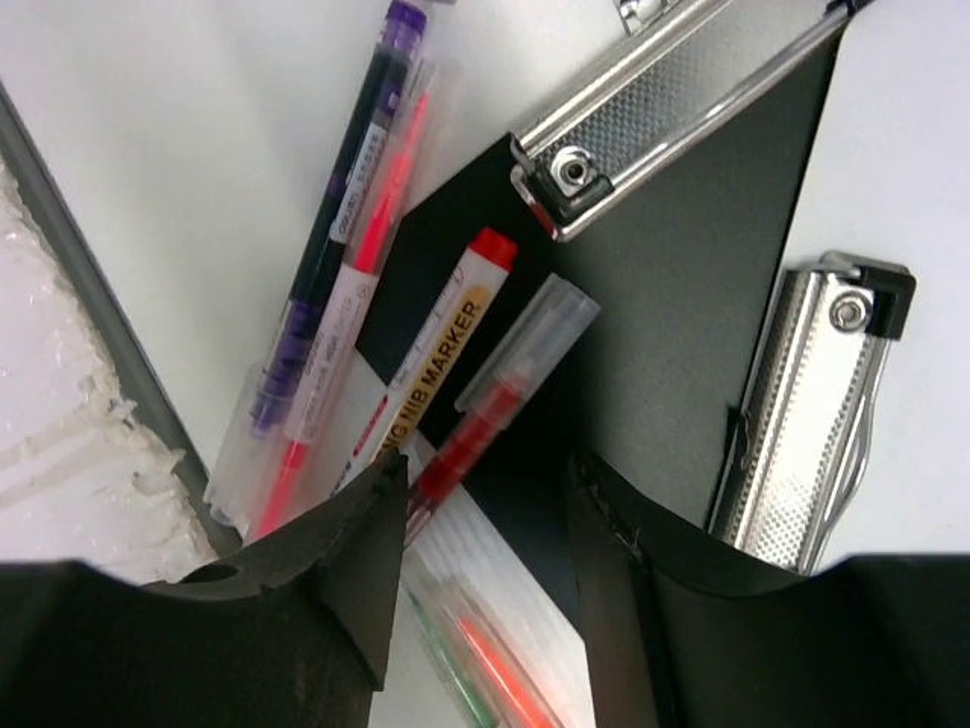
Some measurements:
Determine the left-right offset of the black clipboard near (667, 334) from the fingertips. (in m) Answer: 0.047 m right.
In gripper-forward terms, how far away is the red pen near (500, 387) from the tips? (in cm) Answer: About 1.5 cm.
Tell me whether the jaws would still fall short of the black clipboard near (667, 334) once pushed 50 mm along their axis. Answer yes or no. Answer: No.
